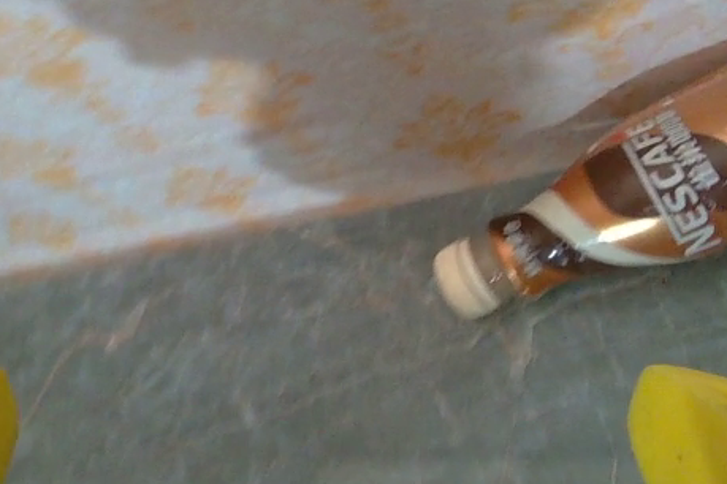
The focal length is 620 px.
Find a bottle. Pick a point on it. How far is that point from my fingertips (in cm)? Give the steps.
Where the fingertips would meet: pixel (322, 395), depth ~ 9.3 cm
Bottle: pixel (713, 166), depth ~ 20.3 cm
Ahead = object depth - fingertip depth = 20.3 - 9.3 = 11.0 cm
Right of the fingertips ~ 13.0 cm
Down from the fingertips ~ -3.4 cm
Distance = sqrt(ahead**2 + right**2 + down**2) = sqrt(11.0**2 + 13.0**2 + (-3.4)**2) = 17.4 cm
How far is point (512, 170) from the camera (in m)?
0.300
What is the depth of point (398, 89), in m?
0.264
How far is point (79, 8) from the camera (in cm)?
23.7
